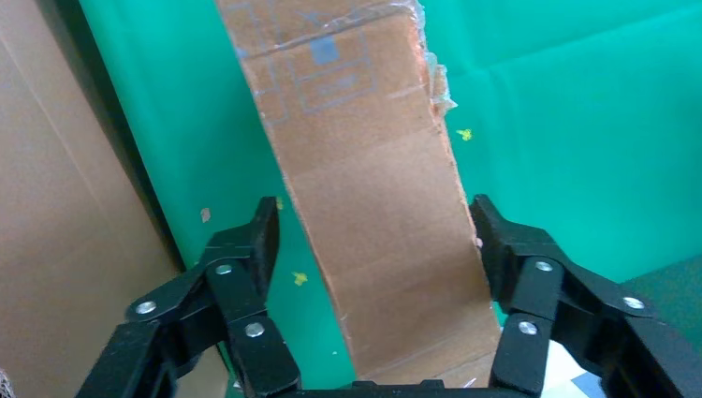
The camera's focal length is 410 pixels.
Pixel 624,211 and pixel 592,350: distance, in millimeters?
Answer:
396 millimeters
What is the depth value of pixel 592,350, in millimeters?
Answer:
108 millimeters
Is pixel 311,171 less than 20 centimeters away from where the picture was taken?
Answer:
yep
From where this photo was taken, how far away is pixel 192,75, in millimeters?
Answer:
311 millimeters
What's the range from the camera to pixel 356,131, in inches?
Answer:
4.7 inches
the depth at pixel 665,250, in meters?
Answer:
0.458 meters
